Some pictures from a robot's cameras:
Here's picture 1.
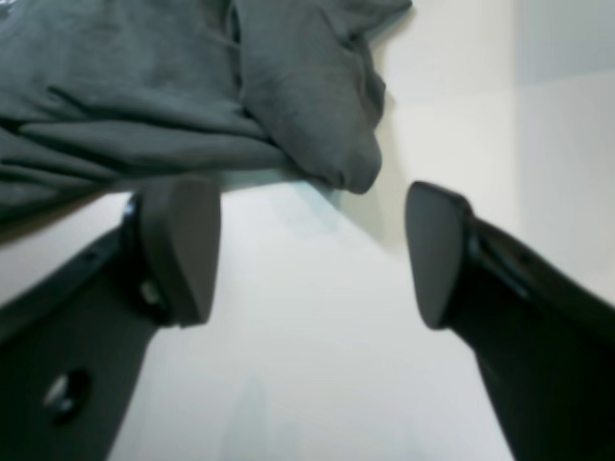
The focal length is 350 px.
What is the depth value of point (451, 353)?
8.7 inches
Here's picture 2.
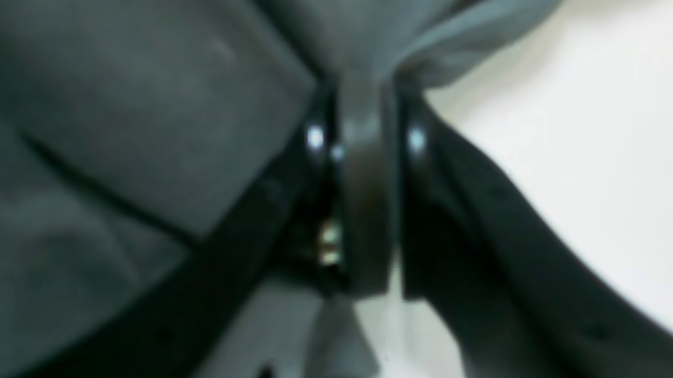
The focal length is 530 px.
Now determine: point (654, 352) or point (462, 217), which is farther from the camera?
Point (462, 217)
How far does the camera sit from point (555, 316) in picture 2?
2.3 inches
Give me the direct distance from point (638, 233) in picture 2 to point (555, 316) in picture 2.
3.4 inches
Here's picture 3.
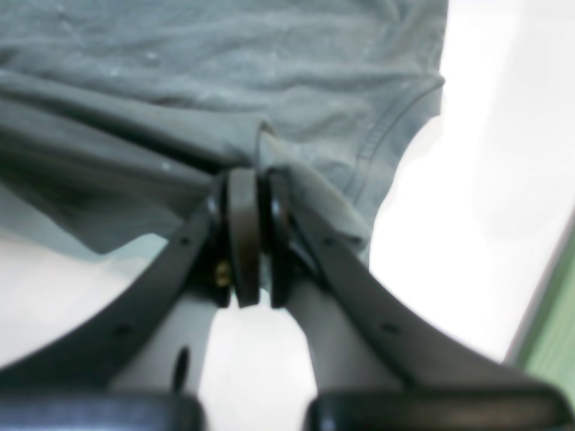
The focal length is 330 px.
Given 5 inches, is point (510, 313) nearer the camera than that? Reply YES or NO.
NO
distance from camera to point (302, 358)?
9.5 inches
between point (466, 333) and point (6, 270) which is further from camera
Point (466, 333)
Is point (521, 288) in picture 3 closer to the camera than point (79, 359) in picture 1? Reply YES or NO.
NO
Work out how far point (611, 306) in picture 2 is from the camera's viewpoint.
2.4 inches
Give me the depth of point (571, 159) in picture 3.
10.1 inches
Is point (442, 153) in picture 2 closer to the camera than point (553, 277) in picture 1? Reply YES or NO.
NO
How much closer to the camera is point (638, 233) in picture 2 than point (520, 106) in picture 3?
4.7 inches
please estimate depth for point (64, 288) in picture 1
2.5 inches
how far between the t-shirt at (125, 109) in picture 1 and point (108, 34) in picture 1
2.8 inches
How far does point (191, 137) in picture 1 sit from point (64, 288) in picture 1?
8.4 inches
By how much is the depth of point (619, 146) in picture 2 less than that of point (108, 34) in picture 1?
5.7 inches
